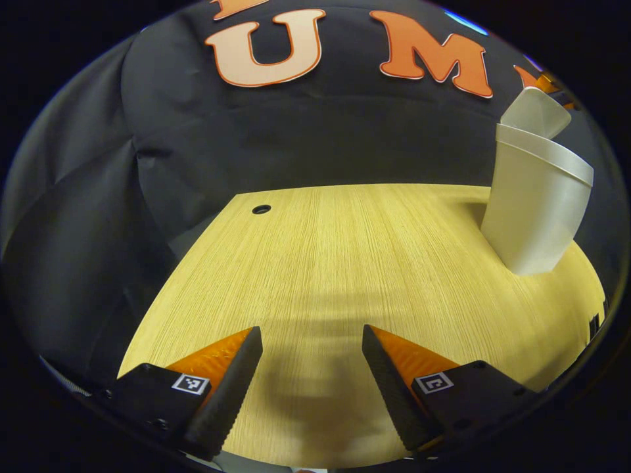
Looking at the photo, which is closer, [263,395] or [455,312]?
[263,395]

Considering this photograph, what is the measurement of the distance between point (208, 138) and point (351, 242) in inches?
20.09

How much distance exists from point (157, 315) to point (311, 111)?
0.60 metres

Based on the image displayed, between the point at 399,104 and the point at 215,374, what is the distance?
0.63m

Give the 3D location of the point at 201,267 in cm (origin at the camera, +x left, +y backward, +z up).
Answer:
(22.5, -36.9, -6.8)

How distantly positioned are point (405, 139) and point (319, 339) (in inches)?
22.11

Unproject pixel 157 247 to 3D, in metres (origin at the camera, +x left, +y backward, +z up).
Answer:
(0.463, -0.490, -0.035)

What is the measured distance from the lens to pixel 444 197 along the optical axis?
20.12 inches

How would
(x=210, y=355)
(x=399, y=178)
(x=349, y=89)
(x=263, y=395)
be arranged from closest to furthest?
(x=210, y=355) → (x=263, y=395) → (x=349, y=89) → (x=399, y=178)

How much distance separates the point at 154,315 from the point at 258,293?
209mm

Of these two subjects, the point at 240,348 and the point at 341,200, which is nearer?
the point at 240,348

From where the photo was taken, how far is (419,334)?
21.5 cm

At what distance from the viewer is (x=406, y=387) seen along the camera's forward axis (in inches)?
2.53

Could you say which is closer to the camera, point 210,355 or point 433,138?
point 210,355

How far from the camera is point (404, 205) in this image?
0.48 metres

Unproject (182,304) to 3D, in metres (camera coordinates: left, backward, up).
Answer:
(0.226, -0.289, -0.130)

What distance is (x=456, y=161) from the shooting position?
1.640ft

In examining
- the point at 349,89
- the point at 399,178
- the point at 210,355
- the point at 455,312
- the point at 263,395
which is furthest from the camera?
the point at 399,178

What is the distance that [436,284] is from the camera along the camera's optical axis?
0.28 meters

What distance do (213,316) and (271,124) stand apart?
0.51 m

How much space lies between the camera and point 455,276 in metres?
0.29

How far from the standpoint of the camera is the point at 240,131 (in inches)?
18.94

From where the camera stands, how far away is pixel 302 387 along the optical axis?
176mm
